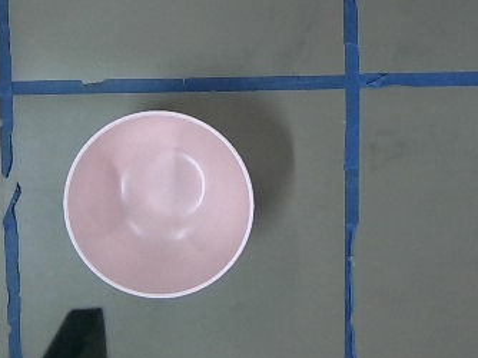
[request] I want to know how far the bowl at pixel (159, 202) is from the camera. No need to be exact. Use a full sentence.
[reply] The bowl at pixel (159, 202) is at a depth of 47 cm.
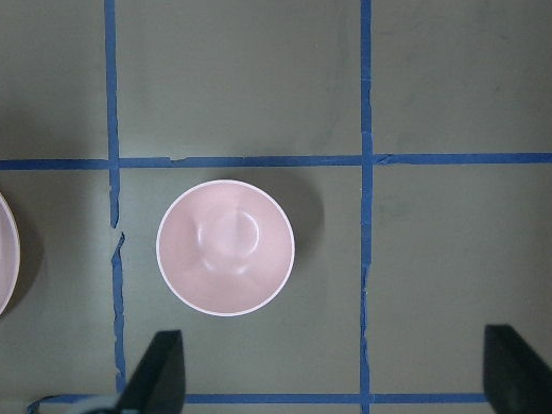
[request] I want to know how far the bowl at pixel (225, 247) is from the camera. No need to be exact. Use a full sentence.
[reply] The bowl at pixel (225, 247) is at a depth of 47 cm.
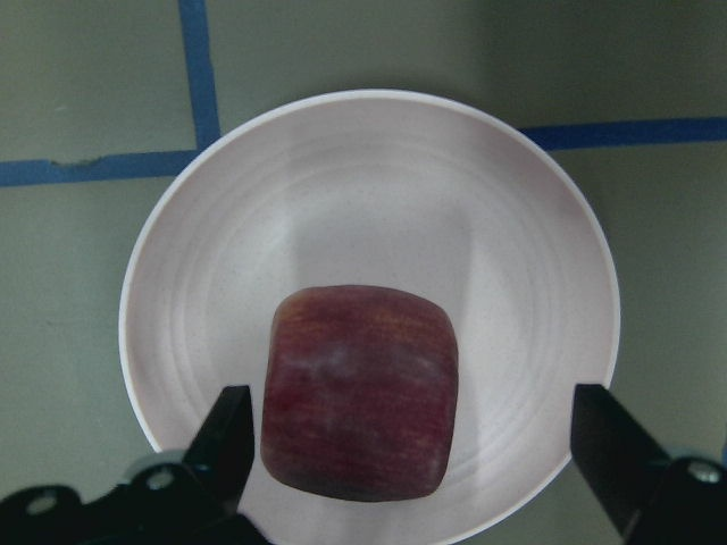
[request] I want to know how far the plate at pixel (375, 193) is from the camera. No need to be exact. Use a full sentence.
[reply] The plate at pixel (375, 193) is at a depth of 21 cm.
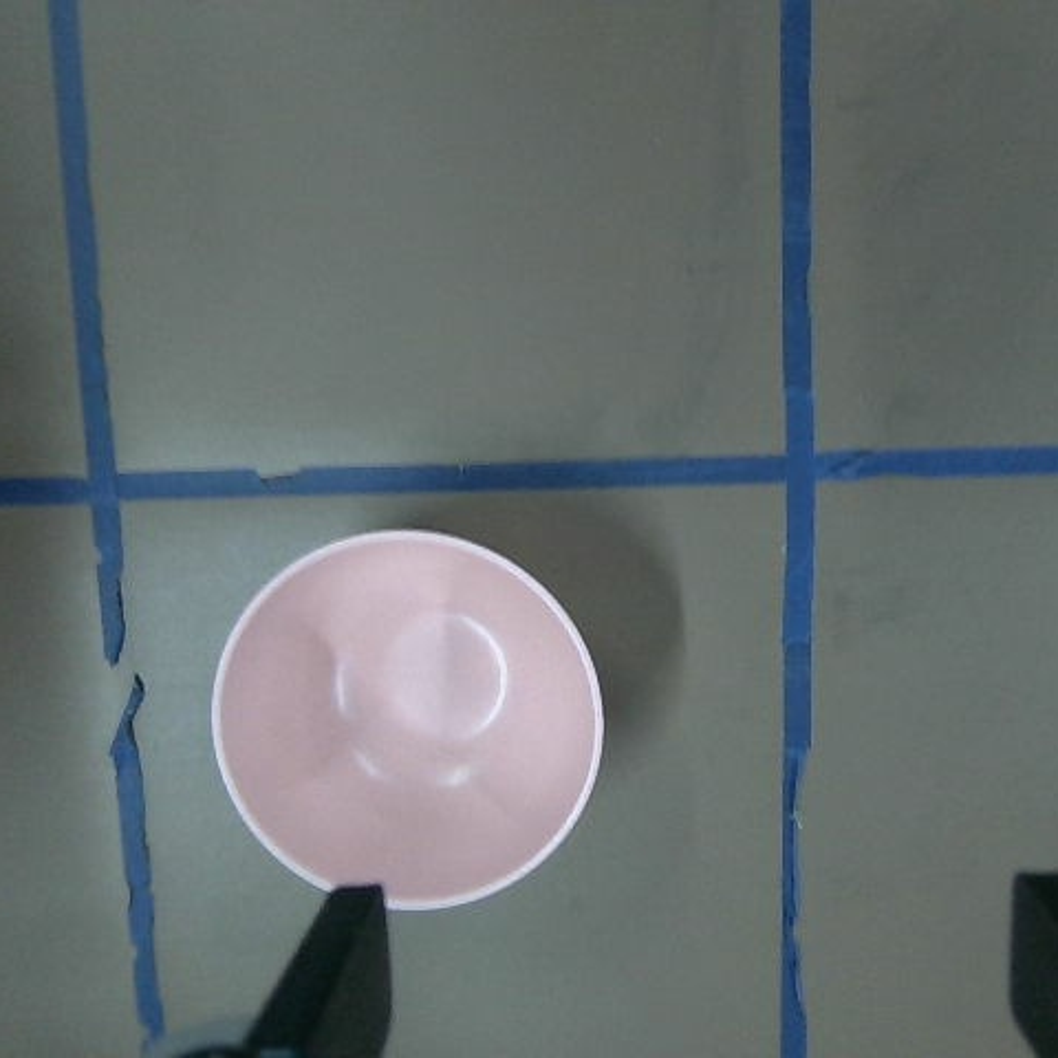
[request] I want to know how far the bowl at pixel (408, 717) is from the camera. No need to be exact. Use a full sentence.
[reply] The bowl at pixel (408, 717) is at a depth of 36 cm.
